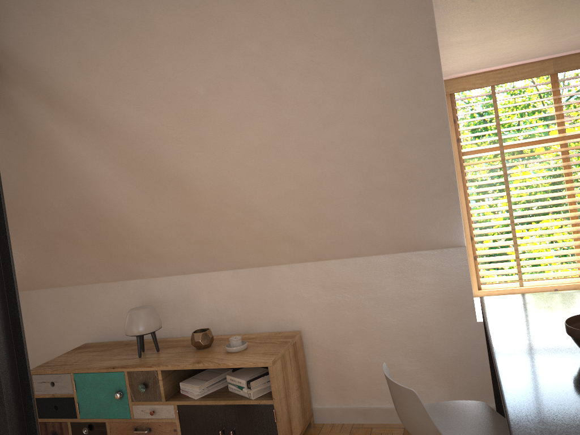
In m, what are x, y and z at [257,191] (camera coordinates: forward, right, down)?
(2.76, -0.18, -0.03)

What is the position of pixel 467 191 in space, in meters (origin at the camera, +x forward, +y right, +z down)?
(3.62, 1.28, -0.04)

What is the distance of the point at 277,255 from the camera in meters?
3.30

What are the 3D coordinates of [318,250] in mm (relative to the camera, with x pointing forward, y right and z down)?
(3206, 179, 348)

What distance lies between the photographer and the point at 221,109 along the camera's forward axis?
2285mm

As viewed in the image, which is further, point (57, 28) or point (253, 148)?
point (253, 148)

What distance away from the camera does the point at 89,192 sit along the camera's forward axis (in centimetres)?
290

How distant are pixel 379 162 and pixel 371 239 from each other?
2.34 ft

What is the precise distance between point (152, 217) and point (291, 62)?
1485mm

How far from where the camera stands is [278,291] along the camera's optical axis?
341 cm

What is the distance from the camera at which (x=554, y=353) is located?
162 centimetres

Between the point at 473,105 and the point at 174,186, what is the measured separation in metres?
2.12

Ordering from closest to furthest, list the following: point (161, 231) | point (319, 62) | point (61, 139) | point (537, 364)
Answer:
point (537, 364) < point (319, 62) < point (61, 139) < point (161, 231)

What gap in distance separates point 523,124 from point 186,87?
8.08ft

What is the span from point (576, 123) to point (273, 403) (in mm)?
2693

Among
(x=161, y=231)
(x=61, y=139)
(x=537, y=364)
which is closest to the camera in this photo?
(x=537, y=364)

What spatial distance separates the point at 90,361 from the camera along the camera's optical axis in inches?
132

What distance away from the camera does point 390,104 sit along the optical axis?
218cm

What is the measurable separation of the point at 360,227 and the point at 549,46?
156 cm

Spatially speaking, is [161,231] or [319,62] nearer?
[319,62]

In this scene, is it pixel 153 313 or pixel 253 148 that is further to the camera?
pixel 153 313

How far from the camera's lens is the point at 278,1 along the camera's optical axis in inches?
72.1

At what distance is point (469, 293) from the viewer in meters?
3.03
